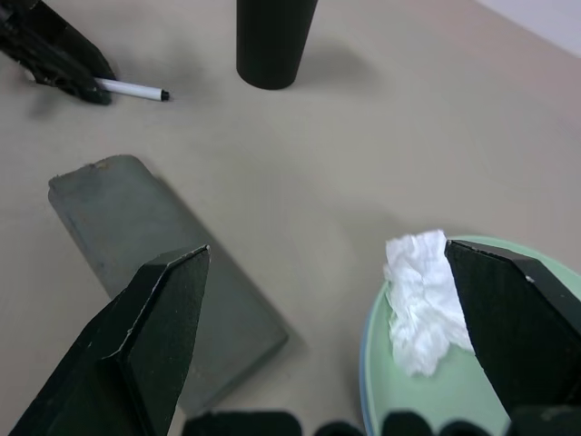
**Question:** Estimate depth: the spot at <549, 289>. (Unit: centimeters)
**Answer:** 6.4

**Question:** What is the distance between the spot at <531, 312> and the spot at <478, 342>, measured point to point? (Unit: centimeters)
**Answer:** 2.0

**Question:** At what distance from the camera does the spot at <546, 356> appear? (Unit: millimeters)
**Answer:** 63

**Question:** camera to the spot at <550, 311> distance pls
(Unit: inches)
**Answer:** 2.4

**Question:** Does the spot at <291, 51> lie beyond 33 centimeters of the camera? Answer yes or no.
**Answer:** no

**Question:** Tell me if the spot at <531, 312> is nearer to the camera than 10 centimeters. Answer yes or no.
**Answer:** yes

